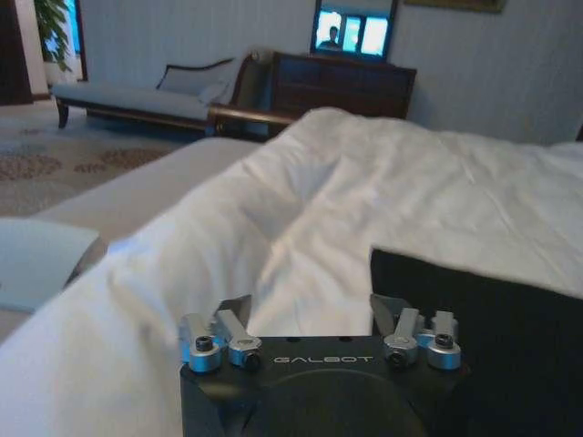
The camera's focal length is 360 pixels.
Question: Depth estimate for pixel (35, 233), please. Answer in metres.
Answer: Estimated at 0.561m.

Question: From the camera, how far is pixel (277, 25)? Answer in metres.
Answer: Depth: 3.283m.

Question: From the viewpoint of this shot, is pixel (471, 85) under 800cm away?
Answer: yes

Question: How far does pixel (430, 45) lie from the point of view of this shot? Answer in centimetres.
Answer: I'd estimate 313.9cm.

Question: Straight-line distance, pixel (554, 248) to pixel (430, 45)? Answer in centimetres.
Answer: My estimate is 321.6cm.

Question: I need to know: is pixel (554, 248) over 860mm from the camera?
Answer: no

